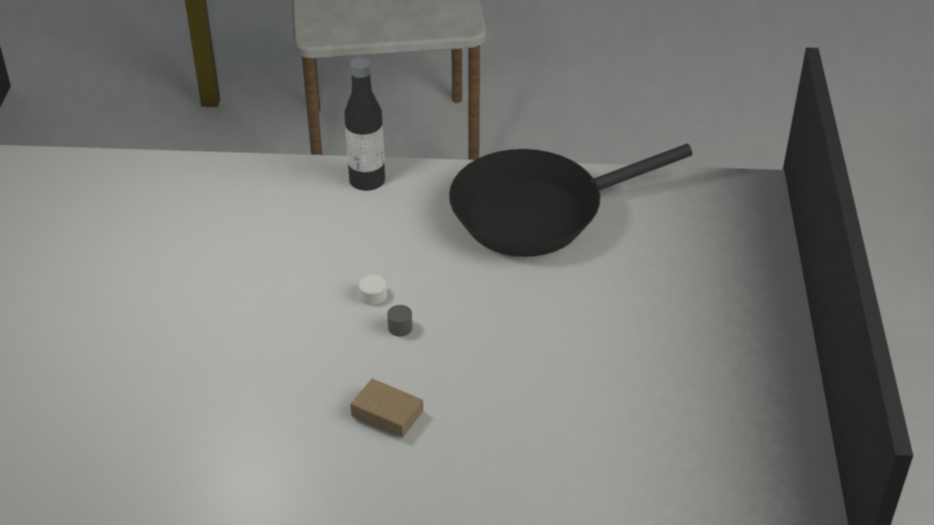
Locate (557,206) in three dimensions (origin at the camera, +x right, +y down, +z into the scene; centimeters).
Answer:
(14.7, -9.0, 229.7)

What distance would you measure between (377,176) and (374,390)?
0.472 meters

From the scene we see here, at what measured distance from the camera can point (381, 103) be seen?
3820mm

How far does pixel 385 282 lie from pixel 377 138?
0.267 m

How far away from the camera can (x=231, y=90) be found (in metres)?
3.862

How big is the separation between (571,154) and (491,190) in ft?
4.455

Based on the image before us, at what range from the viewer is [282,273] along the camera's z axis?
218.6 centimetres

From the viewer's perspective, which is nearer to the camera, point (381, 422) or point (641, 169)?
point (381, 422)

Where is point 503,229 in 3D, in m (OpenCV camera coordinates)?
(0.058, -0.053, 2.256)

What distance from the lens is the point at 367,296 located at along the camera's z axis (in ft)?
6.964

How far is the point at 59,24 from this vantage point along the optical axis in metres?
4.104

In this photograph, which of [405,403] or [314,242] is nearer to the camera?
[405,403]

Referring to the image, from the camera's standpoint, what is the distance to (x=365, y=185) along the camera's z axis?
2325 mm

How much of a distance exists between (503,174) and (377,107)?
245mm

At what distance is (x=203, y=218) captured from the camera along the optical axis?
89.84 inches

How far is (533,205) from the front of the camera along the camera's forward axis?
2.299 meters

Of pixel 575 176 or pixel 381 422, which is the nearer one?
pixel 381 422
